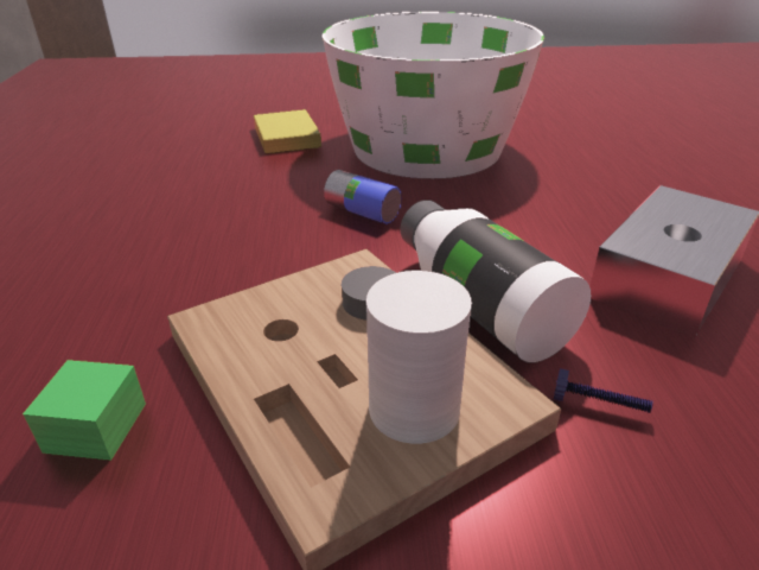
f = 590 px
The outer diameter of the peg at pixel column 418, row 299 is 3.9 cm.
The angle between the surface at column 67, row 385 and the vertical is 90 deg.
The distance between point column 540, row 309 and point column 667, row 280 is 8.2 cm.
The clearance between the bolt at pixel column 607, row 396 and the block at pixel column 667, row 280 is 6.8 cm.
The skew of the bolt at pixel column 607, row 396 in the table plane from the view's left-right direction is 21 deg.
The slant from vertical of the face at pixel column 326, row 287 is 90 deg.
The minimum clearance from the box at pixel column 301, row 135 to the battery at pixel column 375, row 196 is 10.4 cm.
